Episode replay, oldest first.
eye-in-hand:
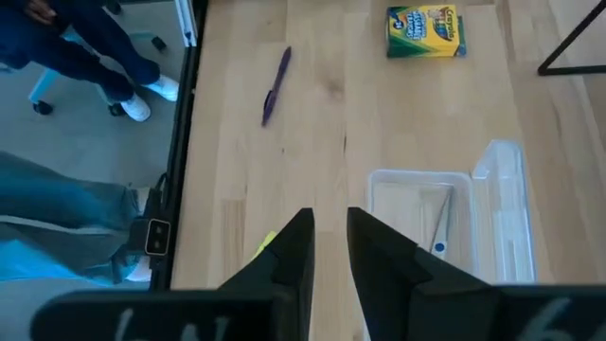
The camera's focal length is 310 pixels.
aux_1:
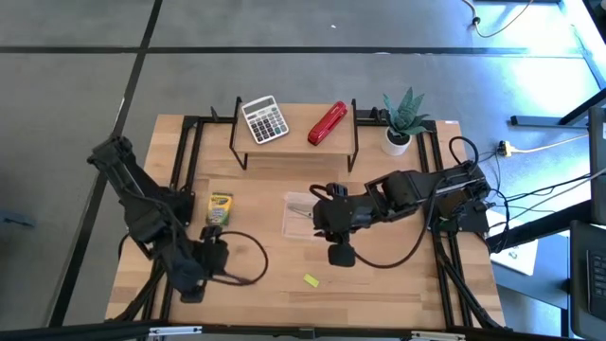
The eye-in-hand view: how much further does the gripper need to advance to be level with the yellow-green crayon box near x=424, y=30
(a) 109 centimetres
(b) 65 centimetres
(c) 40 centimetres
c
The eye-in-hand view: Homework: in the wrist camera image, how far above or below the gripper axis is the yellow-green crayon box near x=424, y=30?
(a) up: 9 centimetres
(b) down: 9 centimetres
a
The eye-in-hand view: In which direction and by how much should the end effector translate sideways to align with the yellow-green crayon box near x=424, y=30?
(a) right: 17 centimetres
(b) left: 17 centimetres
a
